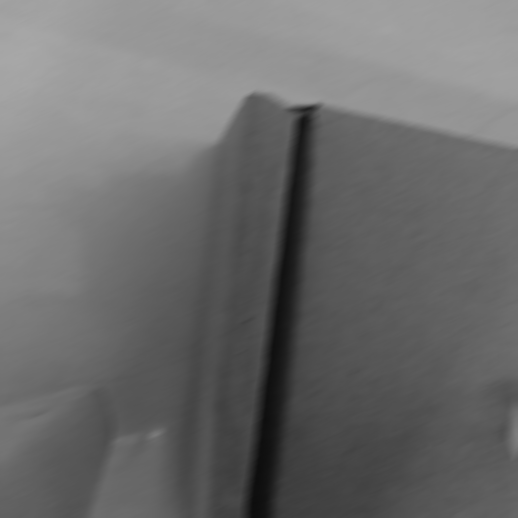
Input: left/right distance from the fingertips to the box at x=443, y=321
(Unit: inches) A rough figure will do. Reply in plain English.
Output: Laterally, the box at x=443, y=321 lies away from the gripper tips by 1 inch right.
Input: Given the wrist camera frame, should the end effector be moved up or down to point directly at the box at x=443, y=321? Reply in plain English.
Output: From the wrist cam's viewpoint, getting the tool on the box at x=443, y=321 means going up.
